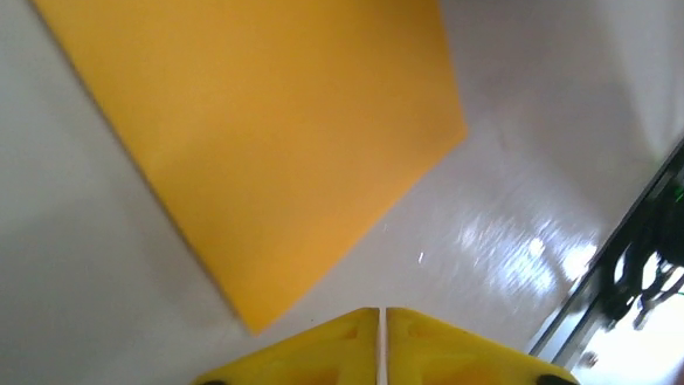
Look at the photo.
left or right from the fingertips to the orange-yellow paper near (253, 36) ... left
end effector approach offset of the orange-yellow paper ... 36mm
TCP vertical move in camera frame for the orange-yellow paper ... up
